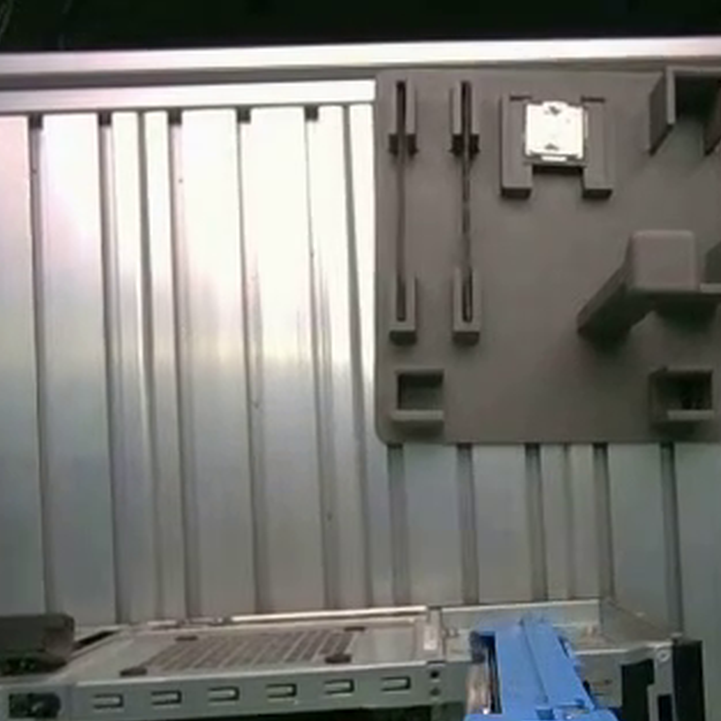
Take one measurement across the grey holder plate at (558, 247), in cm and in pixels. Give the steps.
True span ≈ 21.3 cm
Edge pixels: (552, 75), (555, 442)
Span in the image = √((555 − 552)² + (442 − 75)²) = 367 px
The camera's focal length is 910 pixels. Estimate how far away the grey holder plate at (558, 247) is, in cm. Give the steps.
Distance from the camera = focal length × true span ÷ span in the image = 910 × 21.3 ÷ 367 = 52.8 cm
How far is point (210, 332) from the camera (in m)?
0.528
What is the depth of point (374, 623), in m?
0.461
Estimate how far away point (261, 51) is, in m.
0.534
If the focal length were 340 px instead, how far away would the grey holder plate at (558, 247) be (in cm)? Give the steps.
Distance from the camera = focal length × true span ÷ span in the image = 340 × 21.3 ÷ 367 = 19.7 cm
